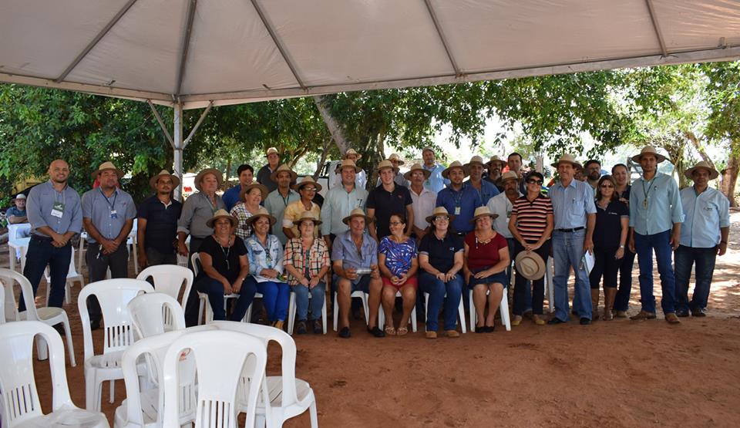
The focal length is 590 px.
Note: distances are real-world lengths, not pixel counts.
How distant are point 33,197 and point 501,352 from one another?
4460 millimetres

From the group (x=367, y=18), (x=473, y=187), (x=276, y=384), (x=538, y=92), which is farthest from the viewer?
(x=538, y=92)

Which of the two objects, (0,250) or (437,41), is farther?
(0,250)

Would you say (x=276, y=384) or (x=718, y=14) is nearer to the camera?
(x=276, y=384)

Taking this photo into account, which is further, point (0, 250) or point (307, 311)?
point (0, 250)

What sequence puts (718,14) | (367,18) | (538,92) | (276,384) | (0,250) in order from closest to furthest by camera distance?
(276,384), (718,14), (367,18), (538,92), (0,250)

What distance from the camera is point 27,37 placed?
17.4 feet

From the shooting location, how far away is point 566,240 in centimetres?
595

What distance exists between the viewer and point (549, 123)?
9.52 m

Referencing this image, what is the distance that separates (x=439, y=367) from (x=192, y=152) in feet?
28.2

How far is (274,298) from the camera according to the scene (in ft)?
18.6

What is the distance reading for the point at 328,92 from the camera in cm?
681

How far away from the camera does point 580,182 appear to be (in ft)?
19.5

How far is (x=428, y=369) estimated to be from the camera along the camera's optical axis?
182 inches

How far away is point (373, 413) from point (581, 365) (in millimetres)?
1825

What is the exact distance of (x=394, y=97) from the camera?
9281 millimetres

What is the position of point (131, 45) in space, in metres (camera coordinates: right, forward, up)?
(-2.45, 6.05, 1.73)

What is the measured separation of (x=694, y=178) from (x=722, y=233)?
2.09ft

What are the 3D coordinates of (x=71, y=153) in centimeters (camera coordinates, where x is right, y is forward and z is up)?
(-520, 1027, 105)

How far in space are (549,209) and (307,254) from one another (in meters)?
2.50

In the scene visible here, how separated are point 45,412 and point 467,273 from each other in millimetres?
3823

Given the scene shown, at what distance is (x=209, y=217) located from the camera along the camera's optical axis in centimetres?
612

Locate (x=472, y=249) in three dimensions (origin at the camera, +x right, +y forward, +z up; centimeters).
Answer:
(104, 596, -36)
